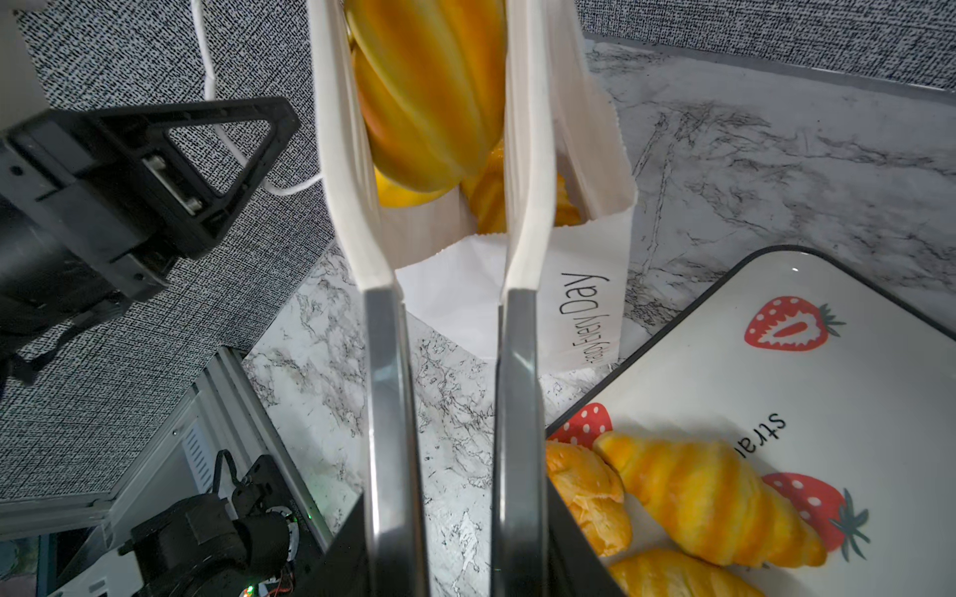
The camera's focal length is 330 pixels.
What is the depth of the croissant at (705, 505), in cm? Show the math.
True span: about 7.5 cm
Edge pixels: (674, 540), (745, 462)
Span in pixels = sqrt((745 - 674)^2 + (540 - 462)^2) = 105 px
Depth = focal length * true span / span in pixels = 330 * 7.5 / 105 = 23.6 cm
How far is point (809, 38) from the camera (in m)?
0.37
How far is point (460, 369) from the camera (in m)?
0.40
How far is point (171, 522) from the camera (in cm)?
30.4
